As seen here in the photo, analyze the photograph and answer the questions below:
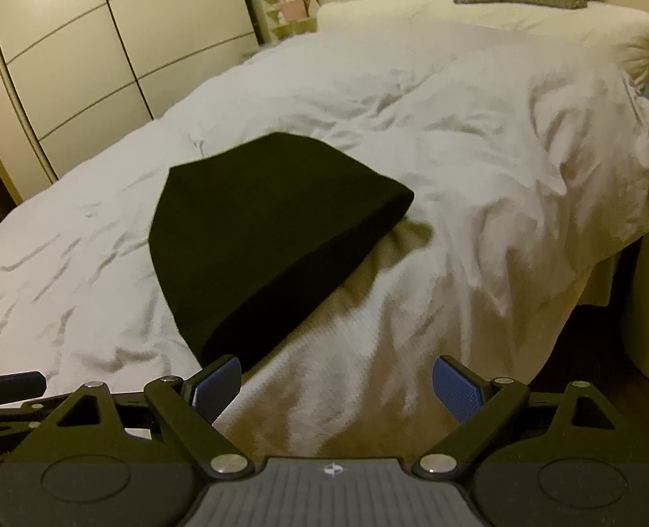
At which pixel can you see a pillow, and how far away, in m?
[502, 18], 0.665 m

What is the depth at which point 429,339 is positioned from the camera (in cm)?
25.7

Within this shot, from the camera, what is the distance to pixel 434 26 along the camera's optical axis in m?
0.769

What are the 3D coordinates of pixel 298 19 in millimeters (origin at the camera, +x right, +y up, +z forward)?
(-150, 1333, 1571)

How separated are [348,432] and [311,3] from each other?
77.05 inches

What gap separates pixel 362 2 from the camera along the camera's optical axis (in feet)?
3.720

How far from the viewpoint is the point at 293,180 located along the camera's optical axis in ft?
1.123

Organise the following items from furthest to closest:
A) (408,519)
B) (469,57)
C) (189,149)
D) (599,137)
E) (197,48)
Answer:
(197,48) → (189,149) → (469,57) → (599,137) → (408,519)

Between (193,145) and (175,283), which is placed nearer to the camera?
(175,283)

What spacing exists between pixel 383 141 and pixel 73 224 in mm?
681

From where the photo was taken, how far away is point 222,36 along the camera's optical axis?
6.087ft

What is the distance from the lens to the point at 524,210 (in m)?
0.308

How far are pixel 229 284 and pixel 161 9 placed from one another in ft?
7.379

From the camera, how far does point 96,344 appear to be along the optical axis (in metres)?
0.312

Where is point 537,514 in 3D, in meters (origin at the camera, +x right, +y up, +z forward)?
(0.032, -0.038, 0.035)

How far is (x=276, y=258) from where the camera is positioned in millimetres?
288

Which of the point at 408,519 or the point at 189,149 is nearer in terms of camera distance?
the point at 408,519

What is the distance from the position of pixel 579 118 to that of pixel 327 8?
1.388 metres

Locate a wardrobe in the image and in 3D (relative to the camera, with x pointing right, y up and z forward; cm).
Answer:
[78,56], at (-150.5, 127.8, 145.6)
